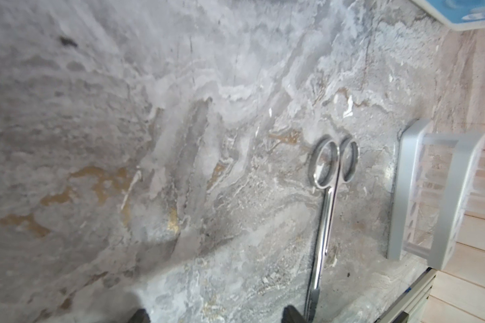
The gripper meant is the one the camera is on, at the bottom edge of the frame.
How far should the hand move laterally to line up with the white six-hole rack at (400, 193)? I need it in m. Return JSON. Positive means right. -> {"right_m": 0.202}
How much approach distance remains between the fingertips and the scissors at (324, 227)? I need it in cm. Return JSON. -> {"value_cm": 8.1}
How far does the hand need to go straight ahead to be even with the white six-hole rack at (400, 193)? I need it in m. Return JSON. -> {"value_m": 0.150}
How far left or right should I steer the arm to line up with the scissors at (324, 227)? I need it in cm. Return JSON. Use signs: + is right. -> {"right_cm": 8.7}
